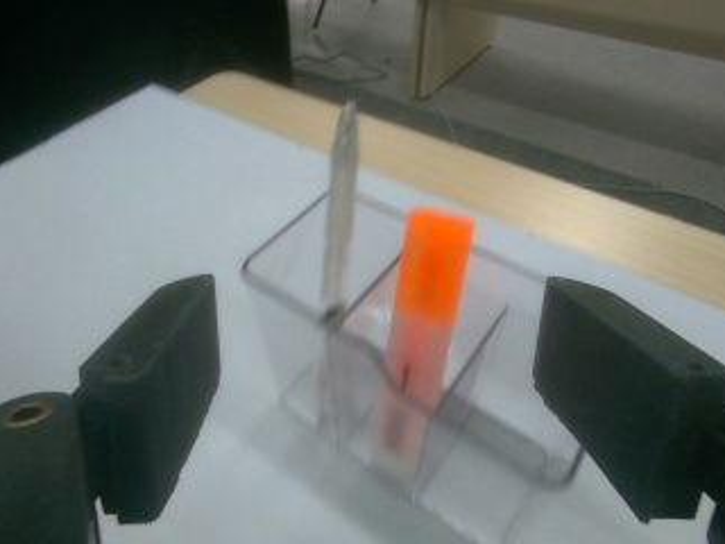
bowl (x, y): not in frame
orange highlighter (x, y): <424, 316>
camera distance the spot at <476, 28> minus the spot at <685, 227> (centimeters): 149.6
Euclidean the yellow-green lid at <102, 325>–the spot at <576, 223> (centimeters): no yellow-green lid visible
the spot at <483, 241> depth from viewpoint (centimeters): 33.8
